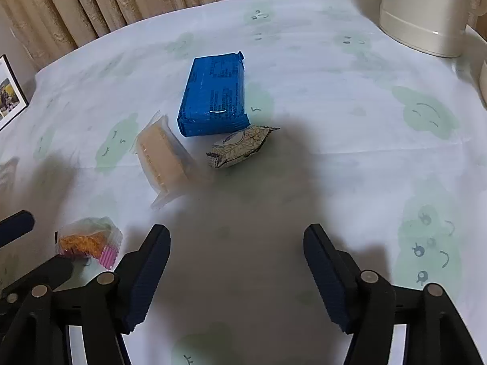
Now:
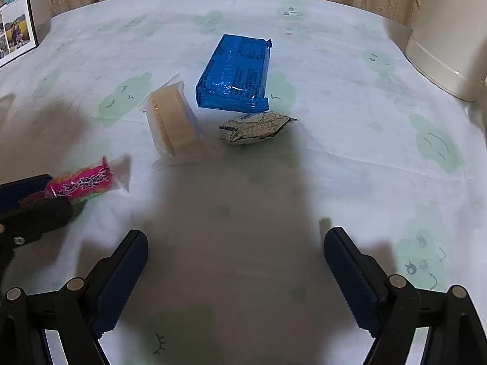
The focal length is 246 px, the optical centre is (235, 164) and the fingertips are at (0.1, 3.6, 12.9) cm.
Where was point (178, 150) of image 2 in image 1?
[170, 187]
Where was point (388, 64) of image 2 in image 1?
[363, 42]
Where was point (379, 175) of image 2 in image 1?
[370, 162]
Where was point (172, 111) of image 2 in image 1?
[159, 150]
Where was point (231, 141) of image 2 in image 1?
[216, 167]
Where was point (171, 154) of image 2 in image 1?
[165, 192]
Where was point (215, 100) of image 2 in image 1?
[198, 128]
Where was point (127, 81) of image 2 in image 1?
[116, 126]
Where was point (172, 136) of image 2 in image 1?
[163, 175]
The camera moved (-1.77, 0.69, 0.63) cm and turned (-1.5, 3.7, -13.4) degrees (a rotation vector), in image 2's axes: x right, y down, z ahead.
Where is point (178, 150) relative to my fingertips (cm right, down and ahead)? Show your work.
Same point in image 1: (170, 187)
Lens distortion: small
Corrected for the turn = (170, 187) rotated by (1.5, -3.7, 13.4) degrees = (150, 163)
Disparity in x = 150 - 178 = -28 px
Pixels from centre = 150 - 235 = -85 px
Depth = (focal length * move right - pixels from centre * move ahead) / disparity = (246 * (-1.77) - (-85) * 0.63) / (-28) = (-435.42 - (-53.55)) / (-28) = -381.87 / (-28) = 13.6 cm
Right of the camera = (x - centre x) * depth / focal length = (178 - 235) * 13.6 / 246 = -3.2 cm
Down from the camera = (y - centre y) * depth / focal length = (150 - 164) * 13.6 / 246 = -0.8 cm
Offset = (right, down, depth) - fingertips = (-3.2, -0.8, 13.6) - (0.1, 3.6, 12.9) = (-3.3, -4.4, 0.7) cm
Between the fingers? no
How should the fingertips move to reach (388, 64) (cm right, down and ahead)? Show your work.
Same point in image 1: (363, 42)
Lens distortion: too large to triangulate
Depth ≈ 22.4 cm
Right of the camera ≈ 17.4 cm
Down from the camera ≈ -11.4 cm
Offset = (right, down, depth) - fingertips = (17.4, -11.4, 22.4) - (0.1, 3.6, 12.9) = (17.3, -15.0, 9.5) cm
Between the fingers? no
